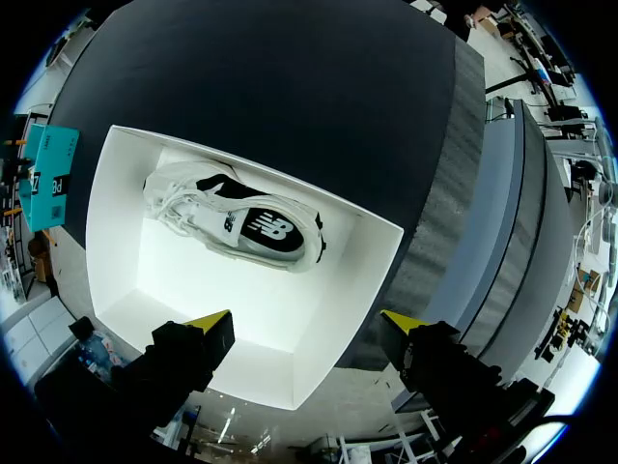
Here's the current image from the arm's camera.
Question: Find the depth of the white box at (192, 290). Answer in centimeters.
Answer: 32.6 centimeters

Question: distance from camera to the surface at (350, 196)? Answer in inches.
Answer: 12.4 inches

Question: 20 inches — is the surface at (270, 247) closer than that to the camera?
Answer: Yes

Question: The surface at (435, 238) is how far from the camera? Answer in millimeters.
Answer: 341 millimeters

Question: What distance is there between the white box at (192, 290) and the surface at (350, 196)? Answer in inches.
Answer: 12.8 inches

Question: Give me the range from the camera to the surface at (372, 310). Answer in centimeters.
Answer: 36.0 centimeters

